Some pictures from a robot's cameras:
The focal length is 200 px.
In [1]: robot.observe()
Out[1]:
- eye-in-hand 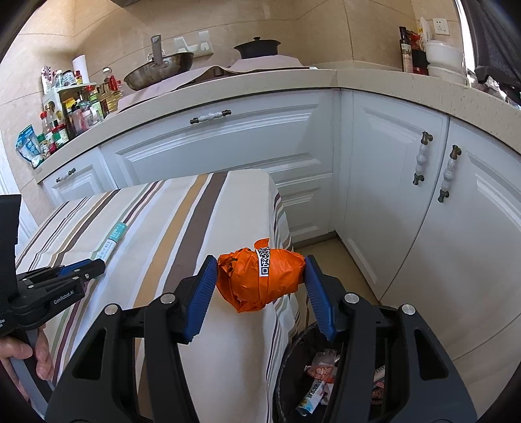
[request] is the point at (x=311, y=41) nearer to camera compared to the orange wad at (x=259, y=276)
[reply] no
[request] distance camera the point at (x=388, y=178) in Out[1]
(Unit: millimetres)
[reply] 455
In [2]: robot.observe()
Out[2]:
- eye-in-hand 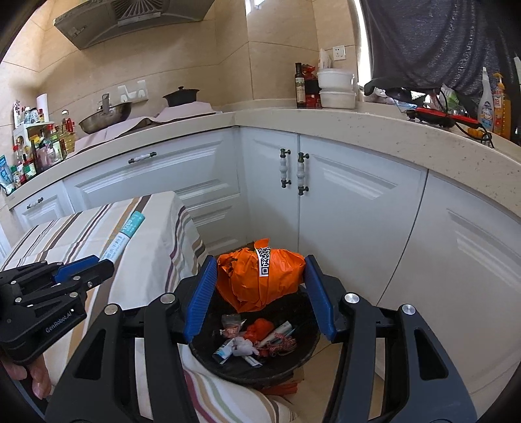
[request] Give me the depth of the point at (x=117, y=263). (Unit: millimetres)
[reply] 264
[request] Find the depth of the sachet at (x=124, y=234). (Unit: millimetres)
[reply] 174
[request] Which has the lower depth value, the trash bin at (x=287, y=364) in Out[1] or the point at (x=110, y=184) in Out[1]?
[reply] trash bin at (x=287, y=364) in Out[1]
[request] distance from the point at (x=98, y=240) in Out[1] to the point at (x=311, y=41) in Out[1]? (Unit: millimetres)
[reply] 1150
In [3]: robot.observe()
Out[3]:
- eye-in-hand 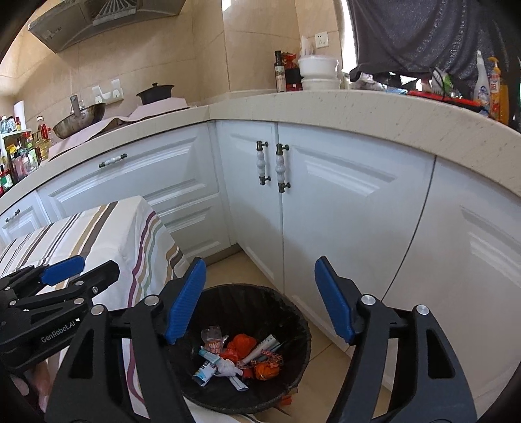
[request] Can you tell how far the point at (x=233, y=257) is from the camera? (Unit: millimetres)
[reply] 1064
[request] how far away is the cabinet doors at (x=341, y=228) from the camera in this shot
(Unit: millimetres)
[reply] 374
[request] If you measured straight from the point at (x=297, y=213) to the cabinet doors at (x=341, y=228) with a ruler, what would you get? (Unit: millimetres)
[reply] 138
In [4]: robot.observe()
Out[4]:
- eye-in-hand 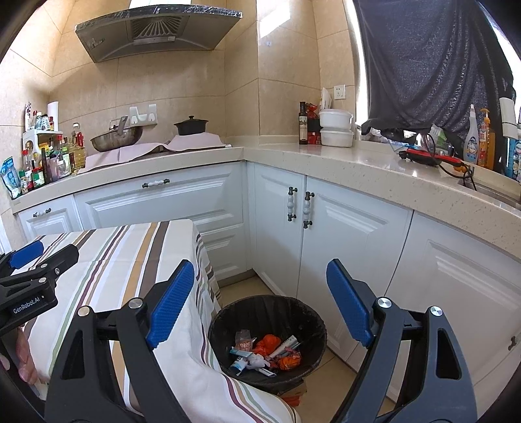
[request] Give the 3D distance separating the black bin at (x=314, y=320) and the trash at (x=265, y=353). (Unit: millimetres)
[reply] 154
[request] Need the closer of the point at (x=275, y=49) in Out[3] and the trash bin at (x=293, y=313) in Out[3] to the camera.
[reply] trash bin at (x=293, y=313) in Out[3]
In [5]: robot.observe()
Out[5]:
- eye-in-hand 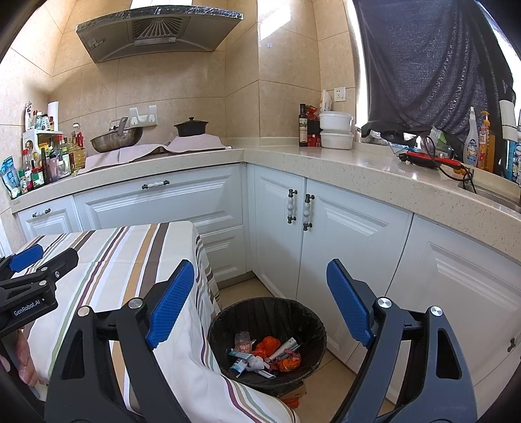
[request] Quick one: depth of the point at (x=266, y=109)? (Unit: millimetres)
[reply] 950
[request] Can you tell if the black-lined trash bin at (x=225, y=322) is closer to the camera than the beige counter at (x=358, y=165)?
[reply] no
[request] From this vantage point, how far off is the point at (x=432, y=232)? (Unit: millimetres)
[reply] 287
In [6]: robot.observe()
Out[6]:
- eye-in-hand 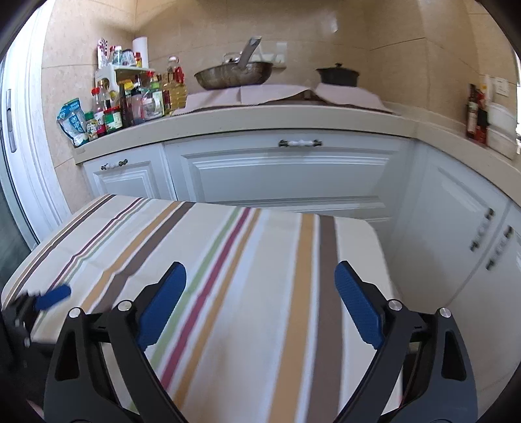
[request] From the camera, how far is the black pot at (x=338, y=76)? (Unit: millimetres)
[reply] 624
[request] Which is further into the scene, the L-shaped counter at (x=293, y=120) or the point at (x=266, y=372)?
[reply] L-shaped counter at (x=293, y=120)
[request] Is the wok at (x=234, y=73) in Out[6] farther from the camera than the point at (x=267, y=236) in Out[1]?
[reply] yes
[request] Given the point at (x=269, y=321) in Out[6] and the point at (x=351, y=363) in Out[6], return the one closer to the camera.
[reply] point at (x=351, y=363) in Out[6]
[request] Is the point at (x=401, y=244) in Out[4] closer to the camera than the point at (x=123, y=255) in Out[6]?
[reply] no
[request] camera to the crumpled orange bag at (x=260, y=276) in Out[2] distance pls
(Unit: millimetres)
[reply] 108
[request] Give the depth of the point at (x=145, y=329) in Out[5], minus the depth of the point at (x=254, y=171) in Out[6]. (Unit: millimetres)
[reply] -508
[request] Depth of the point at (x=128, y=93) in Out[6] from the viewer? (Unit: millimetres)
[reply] 503
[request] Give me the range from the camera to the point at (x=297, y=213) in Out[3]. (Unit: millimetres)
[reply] 489
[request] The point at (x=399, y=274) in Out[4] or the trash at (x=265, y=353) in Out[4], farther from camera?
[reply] trash at (x=265, y=353) in Out[4]
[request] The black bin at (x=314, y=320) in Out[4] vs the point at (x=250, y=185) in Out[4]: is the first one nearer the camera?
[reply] yes
